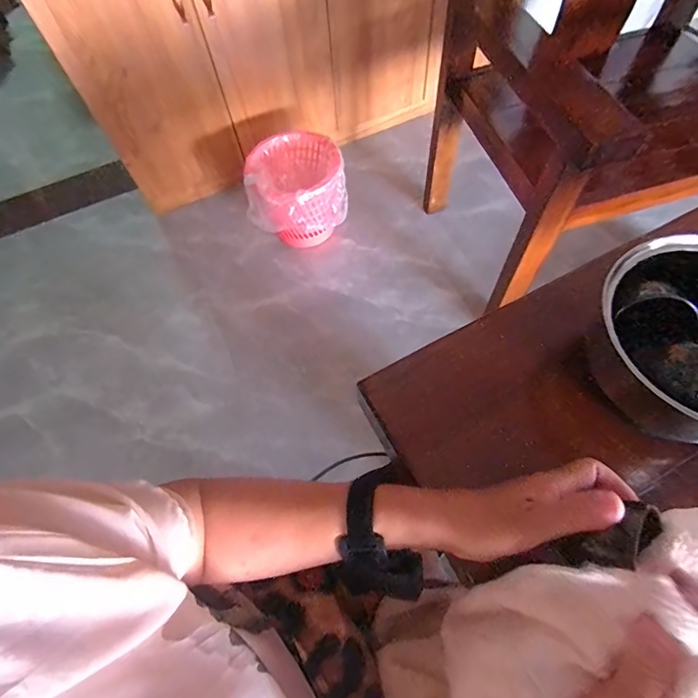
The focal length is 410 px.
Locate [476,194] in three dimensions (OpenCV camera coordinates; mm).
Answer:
(445, -541, 1450)

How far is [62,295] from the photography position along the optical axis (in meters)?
1.327

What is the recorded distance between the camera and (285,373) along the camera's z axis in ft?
3.801

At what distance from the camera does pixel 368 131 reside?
1.572 meters

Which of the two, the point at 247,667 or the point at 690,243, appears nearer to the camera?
the point at 247,667

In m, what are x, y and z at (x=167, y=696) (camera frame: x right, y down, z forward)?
(-0.101, 0.194, 0.231)

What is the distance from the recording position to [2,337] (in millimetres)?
1315

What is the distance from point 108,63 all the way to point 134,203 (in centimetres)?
45.5

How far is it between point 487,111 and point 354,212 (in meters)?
0.490

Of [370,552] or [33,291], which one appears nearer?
[370,552]

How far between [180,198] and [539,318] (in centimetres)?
137.9

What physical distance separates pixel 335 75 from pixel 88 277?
106.3 cm

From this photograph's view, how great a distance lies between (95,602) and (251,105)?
140.2 cm

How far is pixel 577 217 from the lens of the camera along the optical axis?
2.708 ft

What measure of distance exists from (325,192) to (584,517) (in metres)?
1.072

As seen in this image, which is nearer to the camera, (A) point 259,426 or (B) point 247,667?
(B) point 247,667

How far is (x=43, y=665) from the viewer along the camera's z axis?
0.165 meters

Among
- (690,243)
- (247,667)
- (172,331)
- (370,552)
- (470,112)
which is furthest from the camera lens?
(172,331)

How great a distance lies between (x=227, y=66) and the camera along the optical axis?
3.866 ft

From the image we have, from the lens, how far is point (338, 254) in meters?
1.317

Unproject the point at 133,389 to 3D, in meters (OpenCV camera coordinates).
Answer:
(-0.613, 0.115, 1.176)

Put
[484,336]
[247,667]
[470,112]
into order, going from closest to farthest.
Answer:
[247,667]
[484,336]
[470,112]

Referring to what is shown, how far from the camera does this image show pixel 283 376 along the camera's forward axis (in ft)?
3.794
